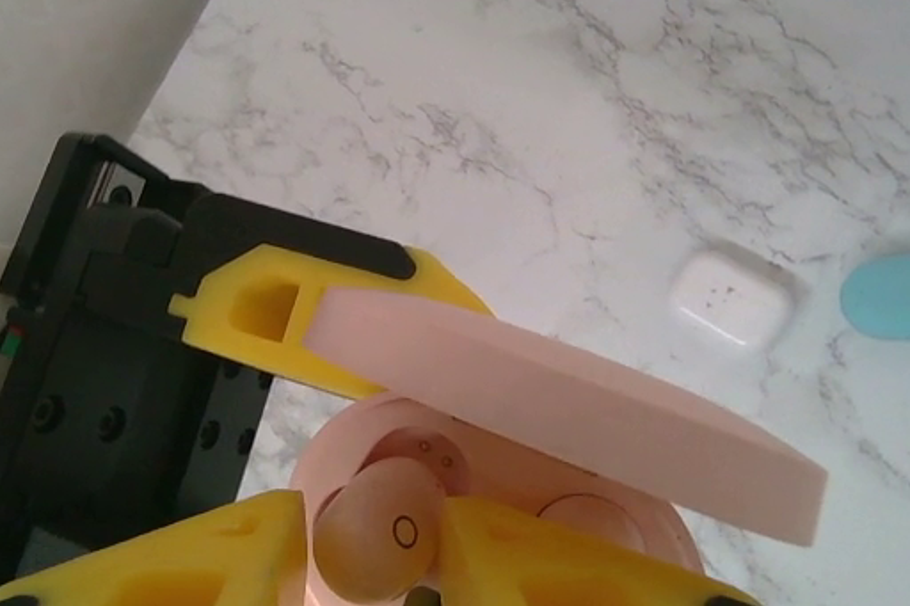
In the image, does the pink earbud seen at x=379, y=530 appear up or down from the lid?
down

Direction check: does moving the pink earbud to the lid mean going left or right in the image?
right

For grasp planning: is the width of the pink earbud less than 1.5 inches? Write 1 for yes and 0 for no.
1

